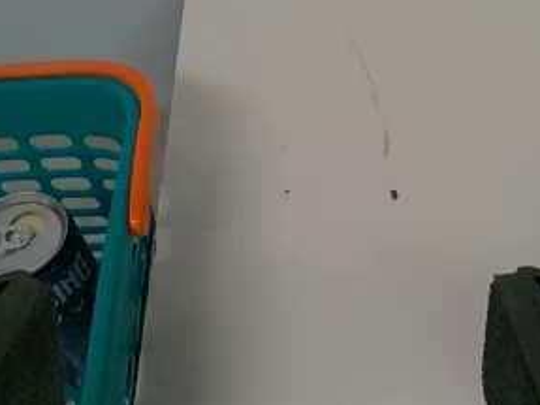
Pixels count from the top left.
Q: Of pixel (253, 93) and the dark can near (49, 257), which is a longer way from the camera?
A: pixel (253, 93)
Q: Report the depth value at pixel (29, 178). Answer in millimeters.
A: 478
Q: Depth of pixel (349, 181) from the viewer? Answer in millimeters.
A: 404
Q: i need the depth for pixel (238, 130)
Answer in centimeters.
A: 43
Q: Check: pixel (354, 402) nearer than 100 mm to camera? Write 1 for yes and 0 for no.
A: 0
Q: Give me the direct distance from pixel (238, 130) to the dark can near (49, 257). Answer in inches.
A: 5
